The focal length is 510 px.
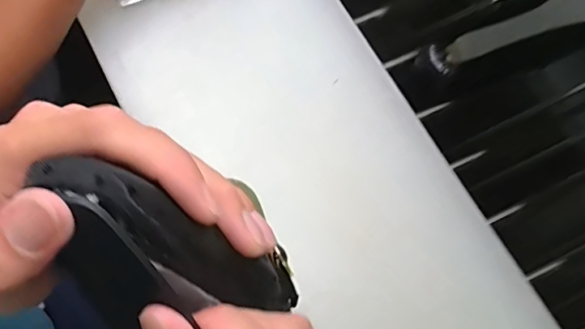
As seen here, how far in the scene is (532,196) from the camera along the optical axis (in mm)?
538

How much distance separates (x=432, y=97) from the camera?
1.863 ft

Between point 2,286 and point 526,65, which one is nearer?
point 2,286

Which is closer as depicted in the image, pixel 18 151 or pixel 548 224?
pixel 18 151

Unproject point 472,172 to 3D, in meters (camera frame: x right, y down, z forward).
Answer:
(0.180, 0.010, 0.548)

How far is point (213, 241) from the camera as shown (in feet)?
0.651

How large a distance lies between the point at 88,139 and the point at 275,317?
0.098 m

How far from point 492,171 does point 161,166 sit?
446mm

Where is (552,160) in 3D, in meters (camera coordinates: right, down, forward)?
(0.258, -0.001, 0.556)

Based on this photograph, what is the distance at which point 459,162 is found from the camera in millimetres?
549

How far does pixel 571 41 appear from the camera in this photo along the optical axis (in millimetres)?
569

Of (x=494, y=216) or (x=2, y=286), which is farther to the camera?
(x=494, y=216)

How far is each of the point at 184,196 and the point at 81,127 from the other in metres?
0.044

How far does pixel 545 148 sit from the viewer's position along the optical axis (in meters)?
0.559

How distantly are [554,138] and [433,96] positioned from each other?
0.130m

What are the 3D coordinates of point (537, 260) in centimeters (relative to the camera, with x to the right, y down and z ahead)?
(23.1, 9.4, 51.4)

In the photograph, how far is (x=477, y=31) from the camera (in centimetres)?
54.9

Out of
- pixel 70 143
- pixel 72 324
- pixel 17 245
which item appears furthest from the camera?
pixel 72 324

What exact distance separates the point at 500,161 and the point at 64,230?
0.488 m

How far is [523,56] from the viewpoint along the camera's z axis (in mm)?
565

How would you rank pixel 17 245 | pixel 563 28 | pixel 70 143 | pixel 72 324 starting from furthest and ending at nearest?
1. pixel 563 28
2. pixel 72 324
3. pixel 70 143
4. pixel 17 245

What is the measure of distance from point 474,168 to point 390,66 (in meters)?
0.140

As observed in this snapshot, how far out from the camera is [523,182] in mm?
544
